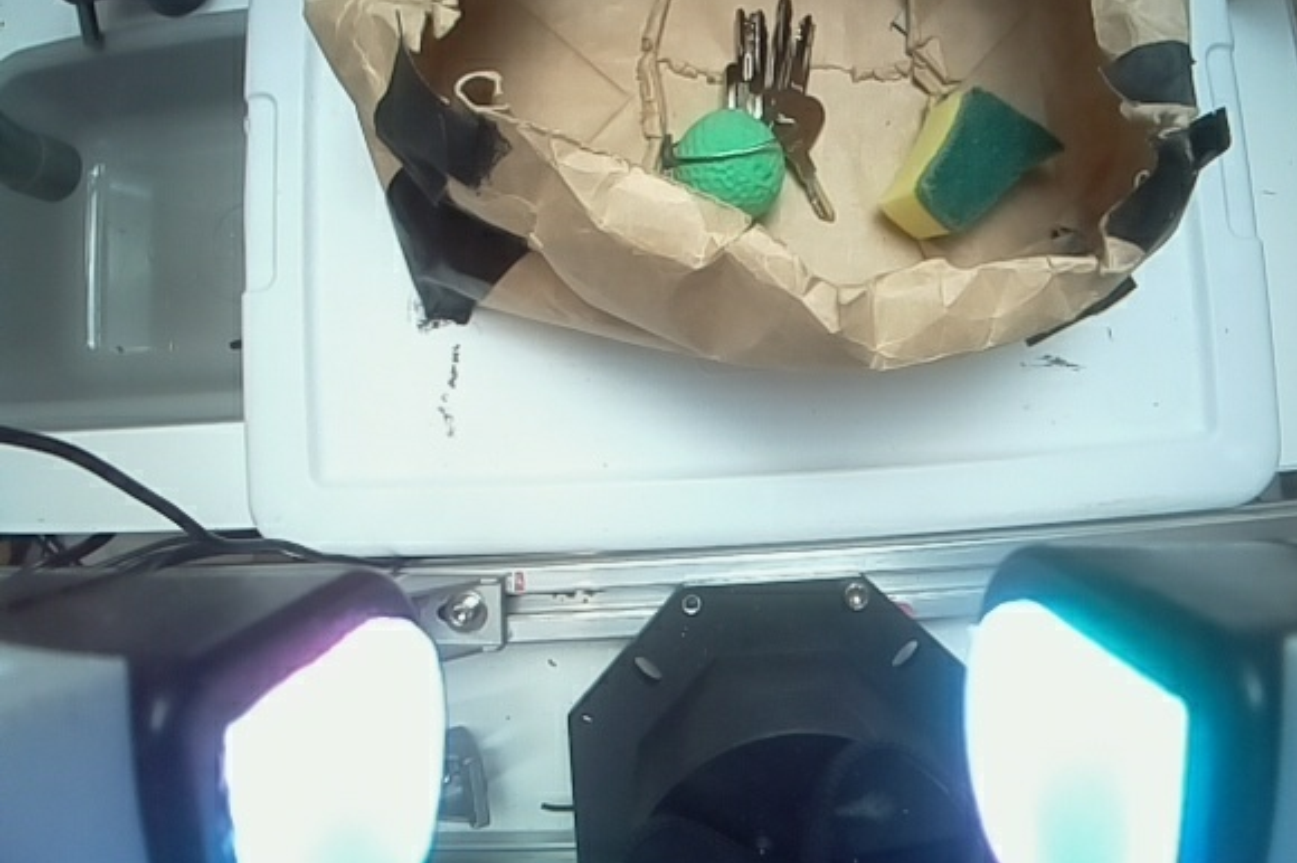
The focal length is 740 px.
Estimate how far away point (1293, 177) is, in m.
0.293
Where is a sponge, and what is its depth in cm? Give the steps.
Pixel: (976, 144)
Edges: (892, 217), (1016, 111)
Span in pixels = √((1016 − 892)² + (217 − 111)²) = 163 px
Actual span ≈ 5.8 cm
Depth = focal length × actual span ÷ span in pixels = 740 × 5.8 ÷ 163 = 26.3 cm
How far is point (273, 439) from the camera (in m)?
0.277
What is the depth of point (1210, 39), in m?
0.290
